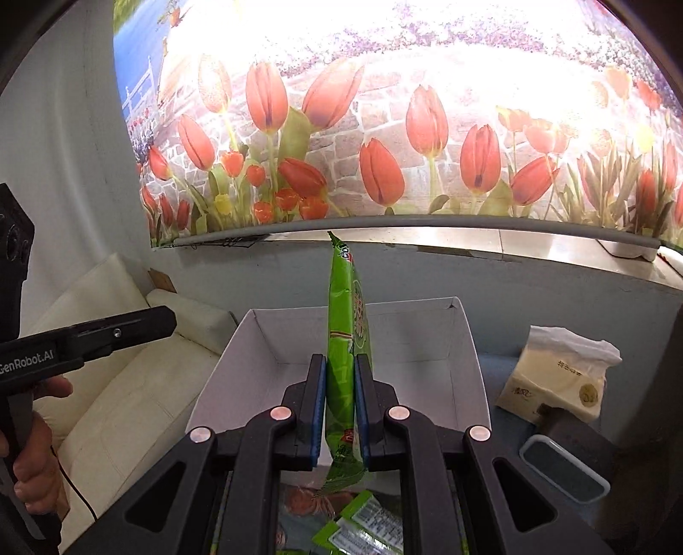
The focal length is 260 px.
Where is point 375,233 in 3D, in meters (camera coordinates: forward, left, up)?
(0.467, -0.071, 0.112)

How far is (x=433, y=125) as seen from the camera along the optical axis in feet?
0.887

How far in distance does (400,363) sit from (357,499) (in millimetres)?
209

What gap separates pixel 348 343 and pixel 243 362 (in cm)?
25.9

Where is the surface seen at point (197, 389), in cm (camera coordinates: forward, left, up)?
(74.4, 46.0, -31.2)

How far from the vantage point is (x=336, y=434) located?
0.337 ft

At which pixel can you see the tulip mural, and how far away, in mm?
[383,149], 318 mm

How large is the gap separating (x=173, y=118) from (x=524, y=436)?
0.812m

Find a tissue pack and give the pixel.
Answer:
(558,376)

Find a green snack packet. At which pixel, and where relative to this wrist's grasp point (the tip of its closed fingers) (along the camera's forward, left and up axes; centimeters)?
(343, 325), offset (-0.2, -0.2, 2.2)

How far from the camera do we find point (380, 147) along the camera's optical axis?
318mm

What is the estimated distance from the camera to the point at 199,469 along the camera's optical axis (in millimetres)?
51

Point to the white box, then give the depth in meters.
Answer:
[465, 341], 0.263 meters

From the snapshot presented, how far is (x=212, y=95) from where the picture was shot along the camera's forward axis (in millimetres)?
329

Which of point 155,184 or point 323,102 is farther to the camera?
point 155,184

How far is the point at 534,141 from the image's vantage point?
0.728 feet

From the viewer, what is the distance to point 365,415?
0.080m

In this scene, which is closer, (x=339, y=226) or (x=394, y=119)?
(x=394, y=119)

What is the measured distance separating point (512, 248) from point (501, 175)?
0.125 metres

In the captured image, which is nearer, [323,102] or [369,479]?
[369,479]

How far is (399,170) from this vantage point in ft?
1.085
